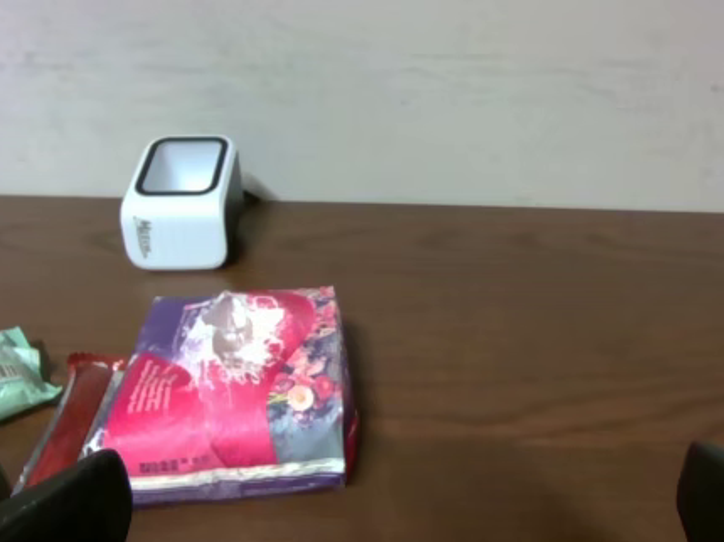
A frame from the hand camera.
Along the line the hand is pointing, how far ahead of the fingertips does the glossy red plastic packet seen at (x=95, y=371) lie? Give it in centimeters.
21.0

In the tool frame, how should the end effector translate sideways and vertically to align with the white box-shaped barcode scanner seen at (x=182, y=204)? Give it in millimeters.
178 to the left, then 43 down

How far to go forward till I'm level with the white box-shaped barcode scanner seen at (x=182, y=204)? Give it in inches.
14.5

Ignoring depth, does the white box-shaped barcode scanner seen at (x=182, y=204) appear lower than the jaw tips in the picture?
no

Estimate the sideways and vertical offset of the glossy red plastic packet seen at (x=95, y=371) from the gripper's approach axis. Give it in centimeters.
18.5 to the left, then 10.5 down

